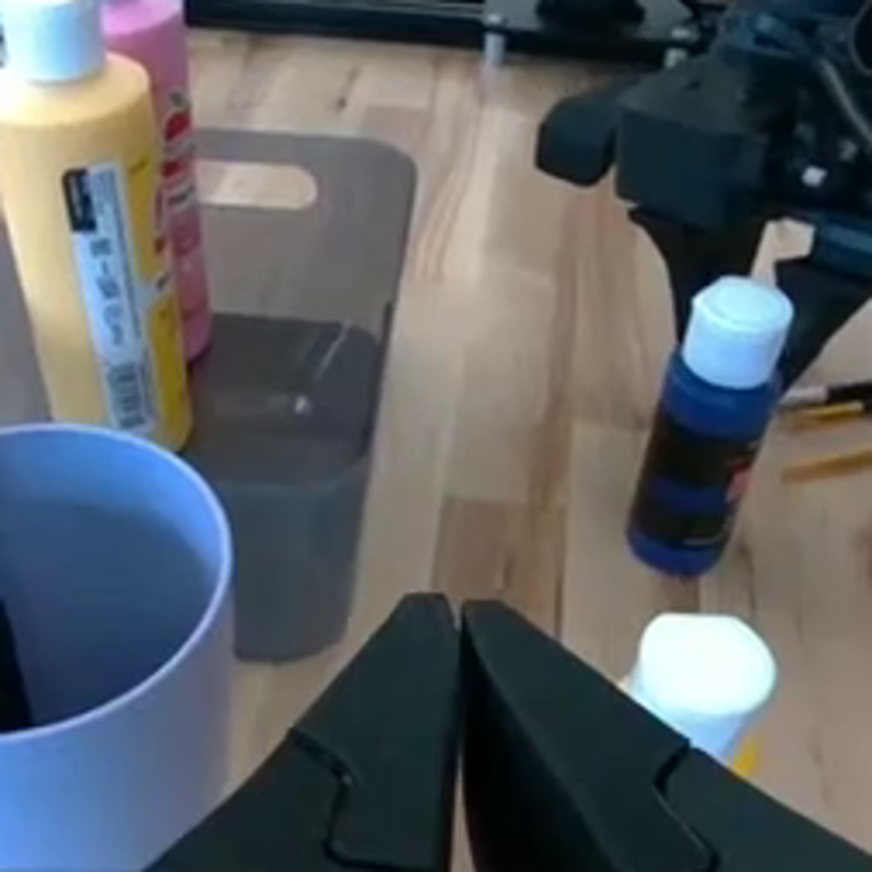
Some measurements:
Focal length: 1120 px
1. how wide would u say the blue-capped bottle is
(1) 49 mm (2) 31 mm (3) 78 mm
2
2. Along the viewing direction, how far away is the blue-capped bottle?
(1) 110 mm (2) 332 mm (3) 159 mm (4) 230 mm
2
